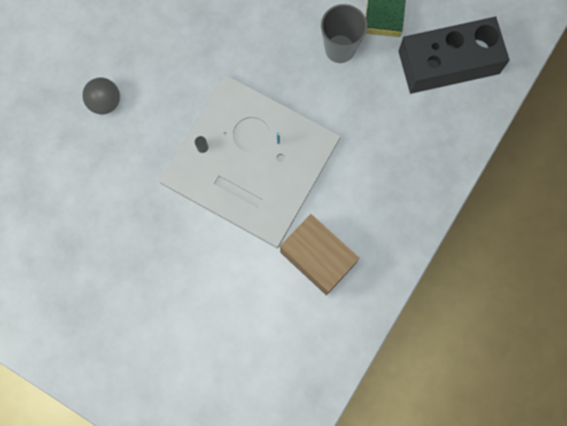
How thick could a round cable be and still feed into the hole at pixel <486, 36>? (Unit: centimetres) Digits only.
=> 3.5
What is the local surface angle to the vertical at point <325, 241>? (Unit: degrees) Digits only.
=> 90
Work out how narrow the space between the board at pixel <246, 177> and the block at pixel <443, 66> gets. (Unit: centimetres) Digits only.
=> 12.7
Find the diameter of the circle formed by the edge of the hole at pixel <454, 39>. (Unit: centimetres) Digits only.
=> 2.7
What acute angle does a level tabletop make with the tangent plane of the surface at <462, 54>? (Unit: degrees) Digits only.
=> 0
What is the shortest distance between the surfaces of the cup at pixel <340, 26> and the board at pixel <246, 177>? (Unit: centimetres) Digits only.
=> 10.0
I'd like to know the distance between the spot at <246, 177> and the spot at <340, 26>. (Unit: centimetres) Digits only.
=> 26.9
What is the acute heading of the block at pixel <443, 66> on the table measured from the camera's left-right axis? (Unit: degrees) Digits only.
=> 13
